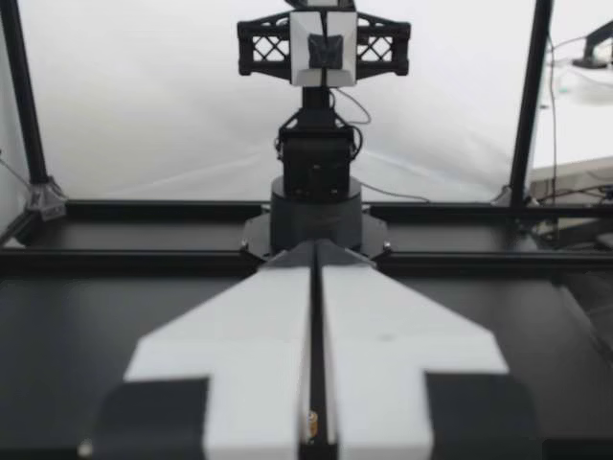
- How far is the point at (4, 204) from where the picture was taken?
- 86.9 cm
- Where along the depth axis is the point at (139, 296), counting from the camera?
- 72.3 cm
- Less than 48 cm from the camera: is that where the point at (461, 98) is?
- No
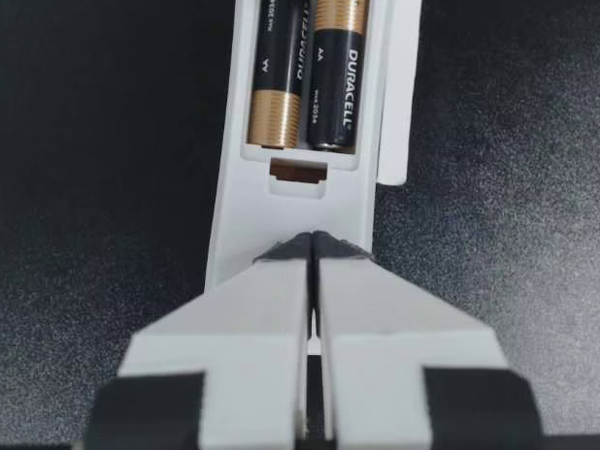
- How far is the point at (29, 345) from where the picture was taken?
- 17.6 cm
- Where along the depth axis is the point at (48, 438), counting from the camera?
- 17.5 cm
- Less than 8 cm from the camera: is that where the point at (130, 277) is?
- No
